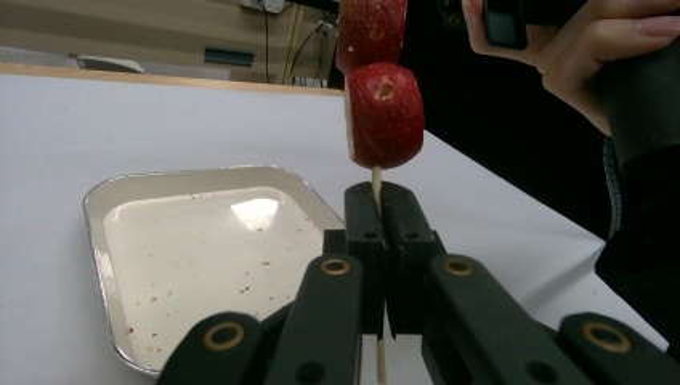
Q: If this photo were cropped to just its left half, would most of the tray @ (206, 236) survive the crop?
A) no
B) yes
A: B
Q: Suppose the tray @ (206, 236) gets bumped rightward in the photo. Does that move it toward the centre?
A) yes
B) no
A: A
